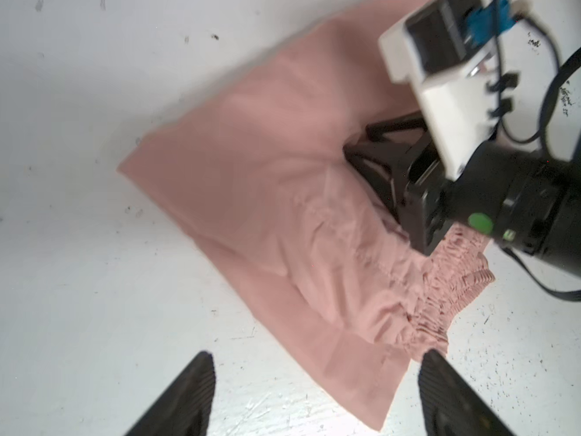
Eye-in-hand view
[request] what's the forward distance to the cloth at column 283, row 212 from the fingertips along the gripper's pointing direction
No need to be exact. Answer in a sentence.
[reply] The axial distance from the jaws to the cloth at column 283, row 212 is 14 cm.
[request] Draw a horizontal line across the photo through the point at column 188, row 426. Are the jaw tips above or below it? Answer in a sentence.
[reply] In the photo, the jaw tips are above the point at column 188, row 426.
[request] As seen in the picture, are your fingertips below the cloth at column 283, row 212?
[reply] Yes.
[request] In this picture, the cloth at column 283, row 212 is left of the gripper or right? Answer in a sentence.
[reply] Aligning the TCP with the cloth at column 283, row 212 requires a shift to the left.
